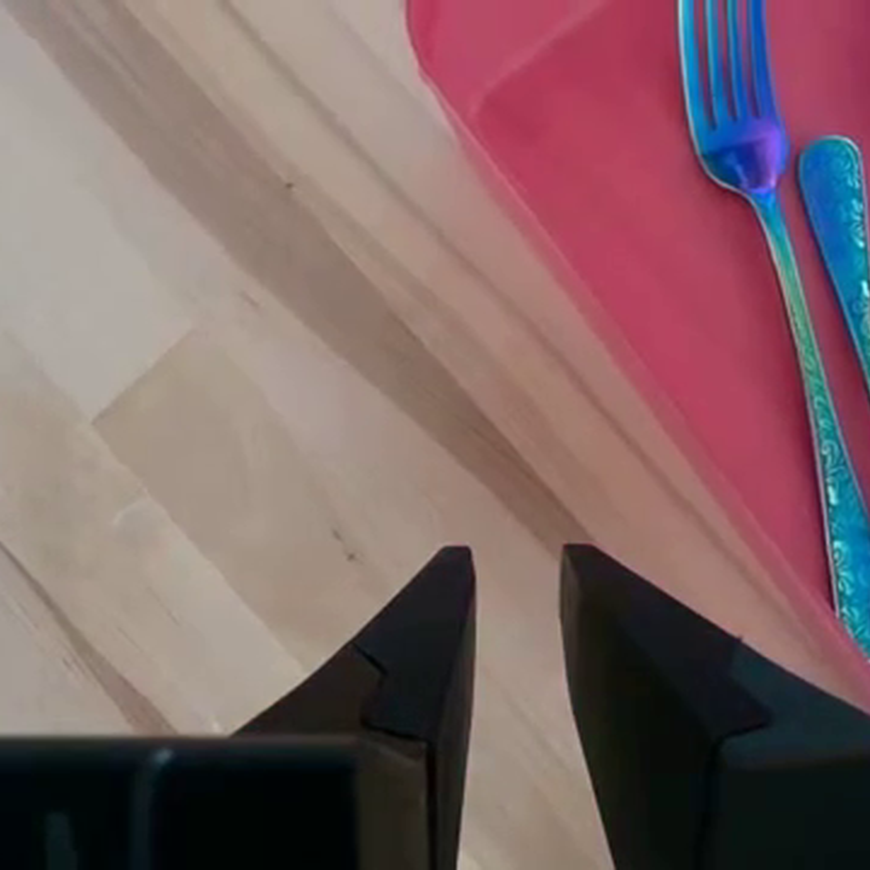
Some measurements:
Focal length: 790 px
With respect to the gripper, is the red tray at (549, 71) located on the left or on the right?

The answer is right.

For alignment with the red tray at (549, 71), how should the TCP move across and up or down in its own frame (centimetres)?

You'd move 2 cm to the right and 8 cm up.

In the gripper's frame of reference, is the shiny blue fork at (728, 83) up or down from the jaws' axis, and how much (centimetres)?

Move 7 cm up.

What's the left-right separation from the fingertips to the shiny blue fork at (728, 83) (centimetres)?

Just about 7 cm to the right.

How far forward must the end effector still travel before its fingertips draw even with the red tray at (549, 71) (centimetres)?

Something like 15 cm.

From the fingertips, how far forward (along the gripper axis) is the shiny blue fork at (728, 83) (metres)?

I'd say 0.15 m.

